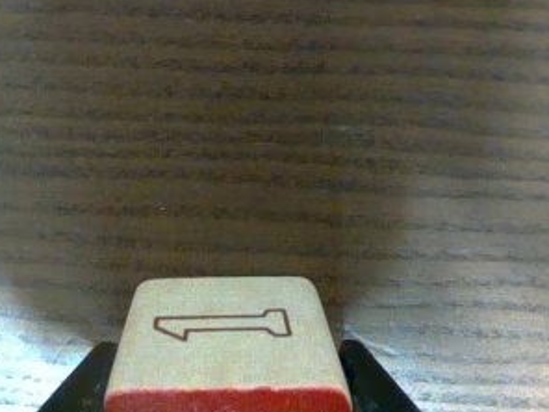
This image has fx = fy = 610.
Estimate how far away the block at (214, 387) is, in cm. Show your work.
Real size ≈ 2.8 cm
Endpoints: (108, 387), (345, 387)
Size in the image = 345 - 108 = 237 px
Depth = focal length * real size / size in the image = 610 * 2.8 / 237 = 7.2 cm
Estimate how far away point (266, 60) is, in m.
0.09
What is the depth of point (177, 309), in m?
0.09
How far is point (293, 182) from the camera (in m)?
0.10
